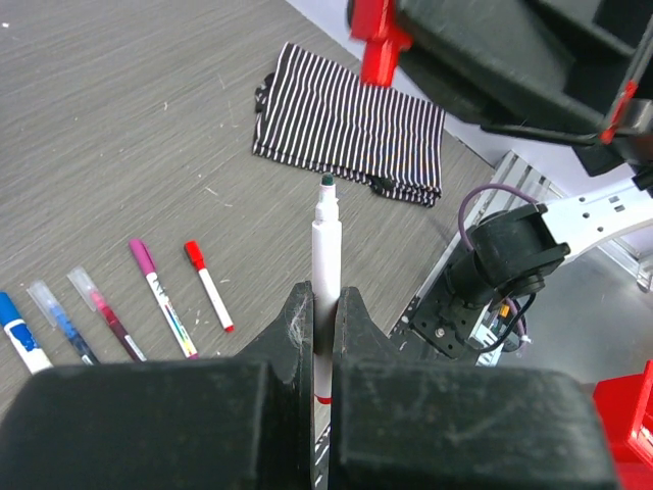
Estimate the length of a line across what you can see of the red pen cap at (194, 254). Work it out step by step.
Actual span ≈ 3.1 cm
Edges: (189, 241), (200, 268)
Span in pixels = sqrt((200 - 189)^2 + (268 - 241)^2) = 29 px
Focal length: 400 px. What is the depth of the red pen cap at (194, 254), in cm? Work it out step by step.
Depth = focal length * actual span / span in pixels = 400 * 3.1 / 29 = 42.8 cm
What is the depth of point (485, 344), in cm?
49.1
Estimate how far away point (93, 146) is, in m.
0.45
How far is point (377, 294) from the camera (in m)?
0.48
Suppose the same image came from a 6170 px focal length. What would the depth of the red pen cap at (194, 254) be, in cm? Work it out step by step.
Depth = focal length * actual span / span in pixels = 6170 * 3.1 / 29 = 659.6 cm
